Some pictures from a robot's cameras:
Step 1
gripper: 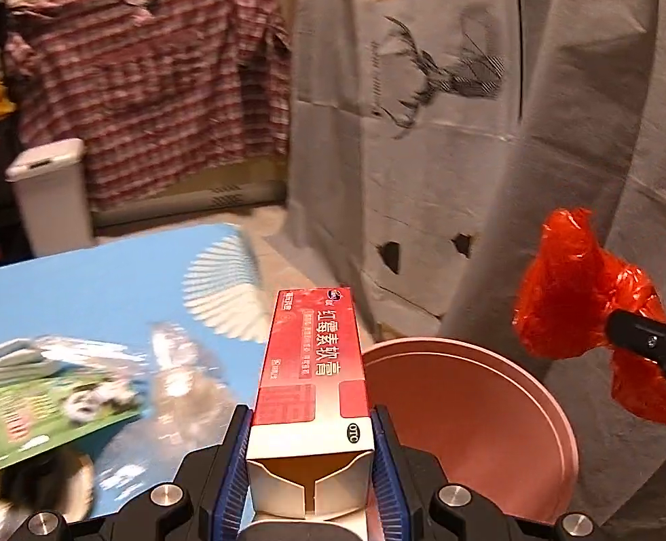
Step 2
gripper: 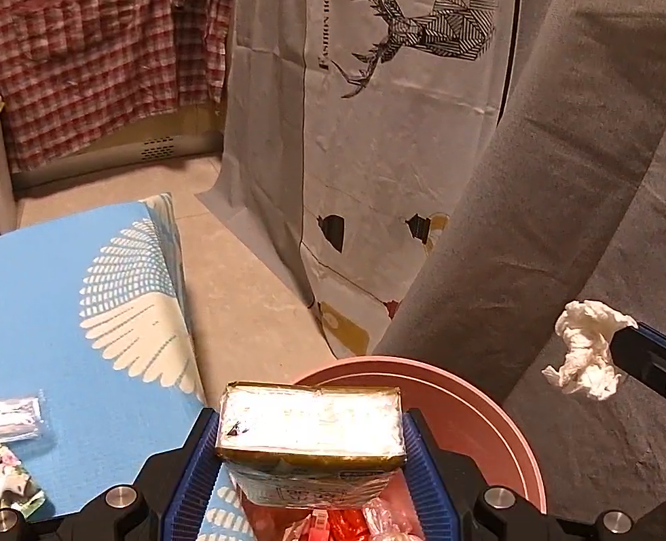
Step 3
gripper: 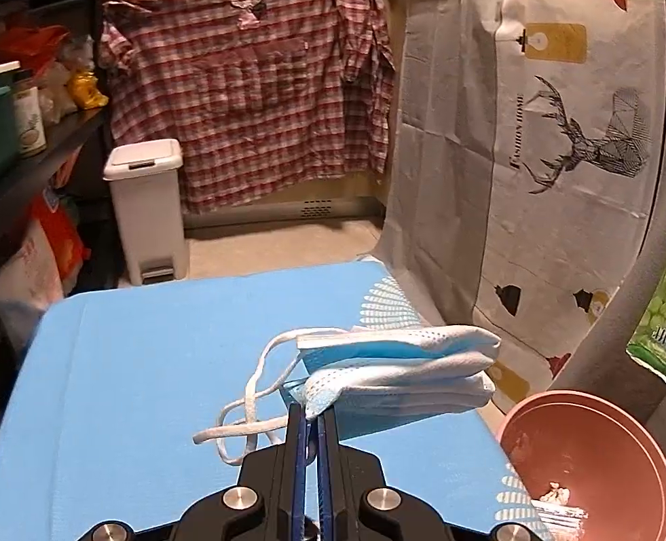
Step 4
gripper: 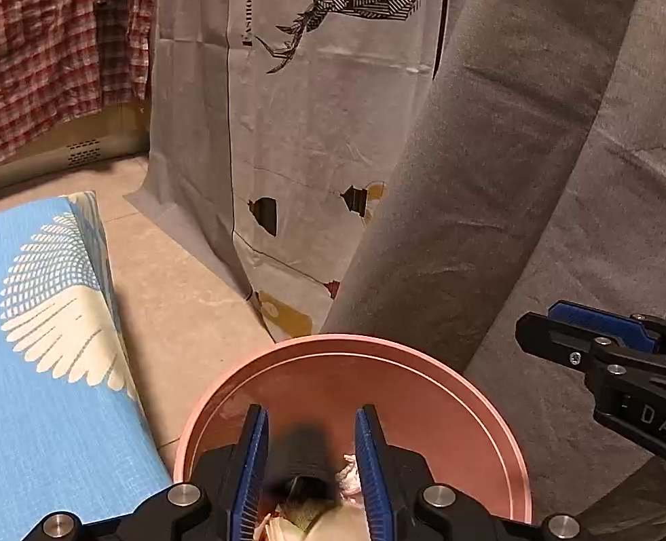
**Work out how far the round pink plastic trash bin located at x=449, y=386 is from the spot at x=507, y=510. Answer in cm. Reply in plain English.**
Measured point to point, the round pink plastic trash bin located at x=449, y=386 and the spot at x=507, y=510 are 11.6 centimetres apart.

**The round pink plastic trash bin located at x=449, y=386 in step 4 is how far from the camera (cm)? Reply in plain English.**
From the lens, the round pink plastic trash bin located at x=449, y=386 in step 4 is about 33.1 centimetres away.

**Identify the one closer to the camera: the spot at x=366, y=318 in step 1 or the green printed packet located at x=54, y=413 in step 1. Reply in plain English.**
Looking at the spot at x=366, y=318 in step 1 and the green printed packet located at x=54, y=413 in step 1, what sits nearer the lens is the green printed packet located at x=54, y=413 in step 1.

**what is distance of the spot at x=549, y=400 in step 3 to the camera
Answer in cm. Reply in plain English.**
The camera depth at the spot at x=549, y=400 in step 3 is 43.9 centimetres.

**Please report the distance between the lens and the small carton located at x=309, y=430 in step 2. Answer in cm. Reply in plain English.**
Measured from the camera, the small carton located at x=309, y=430 in step 2 is 10.6 centimetres away.

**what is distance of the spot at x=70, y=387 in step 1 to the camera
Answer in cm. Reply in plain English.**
Seen from the camera, the spot at x=70, y=387 in step 1 lies at a depth of 26.1 centimetres.

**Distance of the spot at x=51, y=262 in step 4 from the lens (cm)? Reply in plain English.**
The range from the camera to the spot at x=51, y=262 in step 4 is 29.4 centimetres.

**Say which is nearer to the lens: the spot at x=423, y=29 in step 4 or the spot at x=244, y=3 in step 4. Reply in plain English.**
Of the spot at x=423, y=29 in step 4 and the spot at x=244, y=3 in step 4, the camera is closer to the spot at x=423, y=29 in step 4.

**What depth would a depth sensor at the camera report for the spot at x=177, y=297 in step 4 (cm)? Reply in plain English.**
The estimated depth of the spot at x=177, y=297 in step 4 from the camera is 73.1 centimetres.

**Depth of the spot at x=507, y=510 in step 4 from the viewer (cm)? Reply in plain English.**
The estimated depth of the spot at x=507, y=510 in step 4 from the camera is 25.2 centimetres.

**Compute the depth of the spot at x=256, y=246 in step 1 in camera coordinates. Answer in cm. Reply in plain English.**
The range from the camera to the spot at x=256, y=246 in step 1 is 118.0 centimetres.

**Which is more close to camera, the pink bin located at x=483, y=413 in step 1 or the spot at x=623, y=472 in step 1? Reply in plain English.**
Of the pink bin located at x=483, y=413 in step 1 and the spot at x=623, y=472 in step 1, nearest the camera position is the spot at x=623, y=472 in step 1.

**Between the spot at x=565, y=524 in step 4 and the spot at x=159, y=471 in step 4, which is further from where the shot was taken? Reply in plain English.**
Of the spot at x=159, y=471 in step 4 and the spot at x=565, y=524 in step 4, the one with the larger depth is the spot at x=159, y=471 in step 4.

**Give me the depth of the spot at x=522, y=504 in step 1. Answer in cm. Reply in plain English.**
The camera depth at the spot at x=522, y=504 in step 1 is 33.9 centimetres.

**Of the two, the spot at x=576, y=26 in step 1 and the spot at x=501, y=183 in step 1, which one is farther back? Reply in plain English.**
Between the spot at x=501, y=183 in step 1 and the spot at x=576, y=26 in step 1, the one that lies farther from the camera is the spot at x=501, y=183 in step 1.

